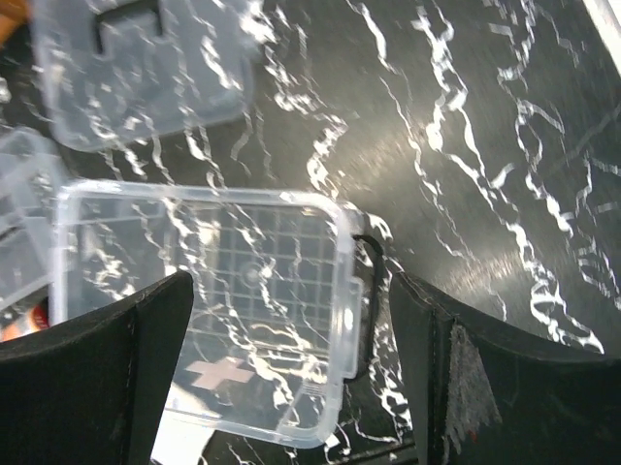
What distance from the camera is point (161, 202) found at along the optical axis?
1.280 ft

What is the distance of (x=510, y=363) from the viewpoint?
0.064 metres

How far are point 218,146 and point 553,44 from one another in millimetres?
298

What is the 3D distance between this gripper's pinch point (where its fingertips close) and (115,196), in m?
0.180

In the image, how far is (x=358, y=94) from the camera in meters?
0.336

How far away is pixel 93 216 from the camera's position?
0.300 metres

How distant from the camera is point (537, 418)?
60 millimetres

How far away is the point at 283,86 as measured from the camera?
13.79 inches

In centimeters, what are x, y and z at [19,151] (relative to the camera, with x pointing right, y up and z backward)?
(-32.5, 9.4, -42.1)

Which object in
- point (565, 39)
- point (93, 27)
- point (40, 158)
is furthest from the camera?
point (40, 158)

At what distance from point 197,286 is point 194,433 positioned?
151mm

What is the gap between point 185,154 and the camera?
0.379 m

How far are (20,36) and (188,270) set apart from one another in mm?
317

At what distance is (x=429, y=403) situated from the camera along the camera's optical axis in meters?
0.104

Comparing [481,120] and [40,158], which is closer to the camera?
[481,120]

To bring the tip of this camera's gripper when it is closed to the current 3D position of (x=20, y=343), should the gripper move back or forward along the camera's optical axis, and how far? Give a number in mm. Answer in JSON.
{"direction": "back", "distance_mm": 73}

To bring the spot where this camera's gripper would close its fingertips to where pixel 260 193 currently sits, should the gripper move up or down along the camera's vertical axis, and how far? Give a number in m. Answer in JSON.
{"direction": "up", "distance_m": 0.043}

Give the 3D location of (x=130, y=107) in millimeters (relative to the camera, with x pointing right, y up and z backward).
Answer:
(-185, 133, -388)

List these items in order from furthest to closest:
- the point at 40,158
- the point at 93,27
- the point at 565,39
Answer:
the point at 40,158, the point at 93,27, the point at 565,39

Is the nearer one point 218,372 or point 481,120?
point 481,120

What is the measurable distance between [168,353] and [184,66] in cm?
33.1

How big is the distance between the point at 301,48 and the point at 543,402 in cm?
34.9

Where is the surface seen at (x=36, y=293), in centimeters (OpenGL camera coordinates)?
(-31.9, -6.6, -43.8)

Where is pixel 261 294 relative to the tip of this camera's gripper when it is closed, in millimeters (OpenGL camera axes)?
(-41, -41, -225)

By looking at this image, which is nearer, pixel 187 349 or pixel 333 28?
pixel 333 28

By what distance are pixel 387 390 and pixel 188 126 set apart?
0.318 metres

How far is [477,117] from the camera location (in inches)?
12.42
